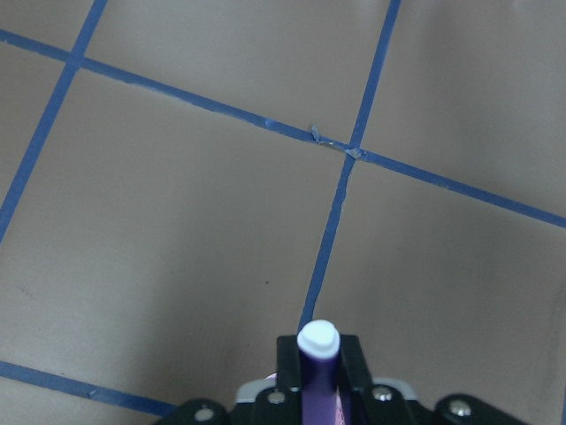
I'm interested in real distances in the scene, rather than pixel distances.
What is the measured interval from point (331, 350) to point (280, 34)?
30.9cm

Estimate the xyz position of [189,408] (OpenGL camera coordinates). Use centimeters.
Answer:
(-2.5, -5.0, -10.5)

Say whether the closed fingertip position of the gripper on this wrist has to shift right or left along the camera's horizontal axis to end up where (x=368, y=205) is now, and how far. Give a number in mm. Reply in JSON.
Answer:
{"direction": "right", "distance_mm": 59}

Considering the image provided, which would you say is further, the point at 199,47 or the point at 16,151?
the point at 199,47

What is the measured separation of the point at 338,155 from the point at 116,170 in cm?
18.5

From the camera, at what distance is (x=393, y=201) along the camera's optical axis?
1.175 ft

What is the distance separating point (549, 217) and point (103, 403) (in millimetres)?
408

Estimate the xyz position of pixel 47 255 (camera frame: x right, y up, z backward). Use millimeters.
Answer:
(-181, -33, -309)

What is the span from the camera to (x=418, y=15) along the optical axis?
1.298 feet

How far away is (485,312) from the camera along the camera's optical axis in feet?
1.16

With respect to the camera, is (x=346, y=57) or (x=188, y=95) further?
(x=346, y=57)

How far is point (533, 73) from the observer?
40.3 cm

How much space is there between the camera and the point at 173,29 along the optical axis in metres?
0.36

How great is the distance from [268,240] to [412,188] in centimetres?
13.7

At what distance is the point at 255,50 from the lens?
36.4cm

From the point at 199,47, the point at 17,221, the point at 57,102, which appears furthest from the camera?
the point at 199,47

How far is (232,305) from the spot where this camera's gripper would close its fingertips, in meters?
0.17

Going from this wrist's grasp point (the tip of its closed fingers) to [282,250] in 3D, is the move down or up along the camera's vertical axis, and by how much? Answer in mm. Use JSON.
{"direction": "up", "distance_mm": 27}

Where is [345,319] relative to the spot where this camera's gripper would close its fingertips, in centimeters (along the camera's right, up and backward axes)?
(3.6, -2.9, -17.3)

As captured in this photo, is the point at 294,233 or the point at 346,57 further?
the point at 346,57

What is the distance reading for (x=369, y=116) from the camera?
14.52 inches

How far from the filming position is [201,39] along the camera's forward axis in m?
0.36

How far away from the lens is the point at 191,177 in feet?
1.10

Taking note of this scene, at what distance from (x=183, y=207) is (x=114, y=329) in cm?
10.5

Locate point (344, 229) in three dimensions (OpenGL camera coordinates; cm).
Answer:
(4.9, -1.5, -34.7)

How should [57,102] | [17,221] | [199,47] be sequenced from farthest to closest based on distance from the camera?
[199,47] > [57,102] > [17,221]

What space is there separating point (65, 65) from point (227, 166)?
0.517ft
